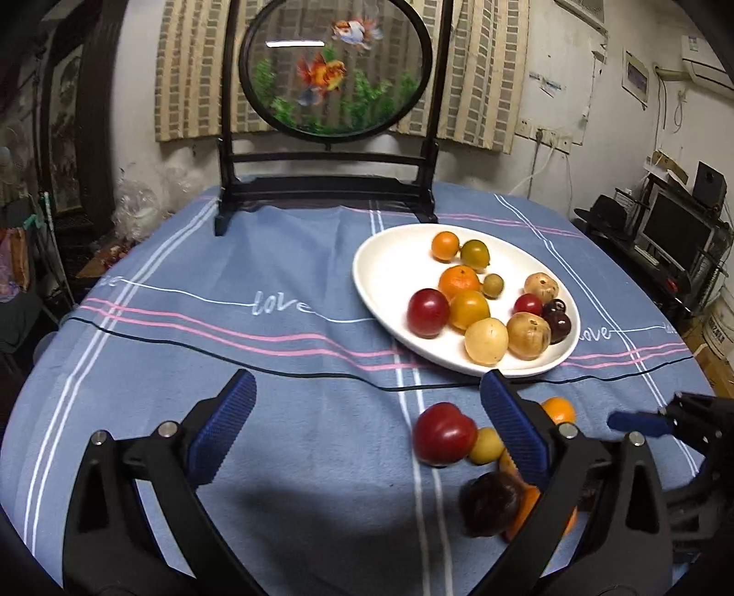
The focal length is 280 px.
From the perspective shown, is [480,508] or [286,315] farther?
[286,315]

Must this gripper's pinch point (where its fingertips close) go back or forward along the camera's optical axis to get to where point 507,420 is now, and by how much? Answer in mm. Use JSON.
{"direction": "back", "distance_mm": 47}

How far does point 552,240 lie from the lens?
446mm

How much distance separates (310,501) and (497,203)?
2.038 feet

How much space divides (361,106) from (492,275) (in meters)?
0.320

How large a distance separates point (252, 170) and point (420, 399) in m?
1.101

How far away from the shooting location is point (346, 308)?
0.272 meters

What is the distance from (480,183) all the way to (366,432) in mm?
1167

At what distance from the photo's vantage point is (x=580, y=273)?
0.367m

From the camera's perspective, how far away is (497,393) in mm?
93

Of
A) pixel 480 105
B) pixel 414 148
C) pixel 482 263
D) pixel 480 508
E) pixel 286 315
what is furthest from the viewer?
pixel 414 148

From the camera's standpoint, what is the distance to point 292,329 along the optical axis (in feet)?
0.771

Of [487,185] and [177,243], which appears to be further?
[487,185]

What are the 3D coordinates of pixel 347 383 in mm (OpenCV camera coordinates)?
(-14, 68, 199)

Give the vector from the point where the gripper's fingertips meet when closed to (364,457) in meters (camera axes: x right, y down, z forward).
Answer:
(-0.001, 0.074, 0.030)

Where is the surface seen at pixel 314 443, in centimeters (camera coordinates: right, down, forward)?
(-3.4, 10.1, 16.4)

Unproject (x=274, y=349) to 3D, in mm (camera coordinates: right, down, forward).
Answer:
(-77, 49, 223)

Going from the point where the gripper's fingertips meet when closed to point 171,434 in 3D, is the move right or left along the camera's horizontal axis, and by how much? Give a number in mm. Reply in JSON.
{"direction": "left", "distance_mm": 56}

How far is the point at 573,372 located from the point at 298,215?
43.4 cm

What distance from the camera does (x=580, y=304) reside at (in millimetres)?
307

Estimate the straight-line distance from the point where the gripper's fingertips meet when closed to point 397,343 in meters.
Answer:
0.110

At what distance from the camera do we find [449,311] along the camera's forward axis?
24.1 centimetres

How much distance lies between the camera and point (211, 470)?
6.4 centimetres

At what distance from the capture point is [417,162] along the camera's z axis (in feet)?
1.434

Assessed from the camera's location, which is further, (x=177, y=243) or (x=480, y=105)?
(x=480, y=105)

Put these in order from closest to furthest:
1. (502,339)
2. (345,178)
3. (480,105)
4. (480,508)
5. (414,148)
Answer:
(480,508)
(502,339)
(345,178)
(480,105)
(414,148)
